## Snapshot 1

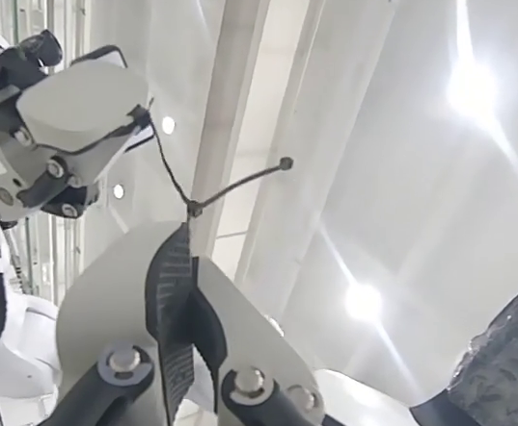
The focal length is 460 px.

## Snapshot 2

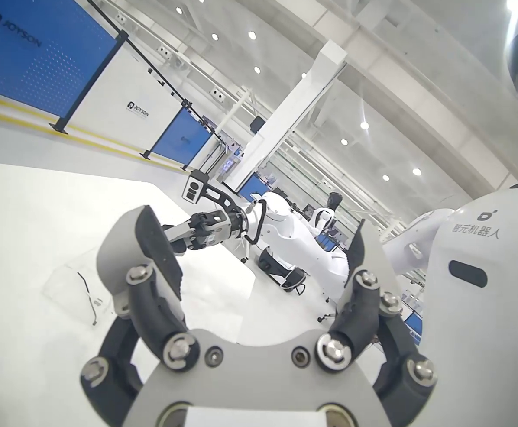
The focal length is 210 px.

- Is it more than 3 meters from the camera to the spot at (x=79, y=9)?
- No
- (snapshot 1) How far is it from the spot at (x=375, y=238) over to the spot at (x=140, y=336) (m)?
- 4.74 meters
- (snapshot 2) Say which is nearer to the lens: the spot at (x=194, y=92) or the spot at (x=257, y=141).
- The spot at (x=257, y=141)
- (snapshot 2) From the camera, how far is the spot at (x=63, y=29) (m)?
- 1.44 meters
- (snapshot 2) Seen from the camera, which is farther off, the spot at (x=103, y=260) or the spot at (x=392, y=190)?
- The spot at (x=392, y=190)
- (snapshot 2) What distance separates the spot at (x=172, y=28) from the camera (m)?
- 4.68 meters
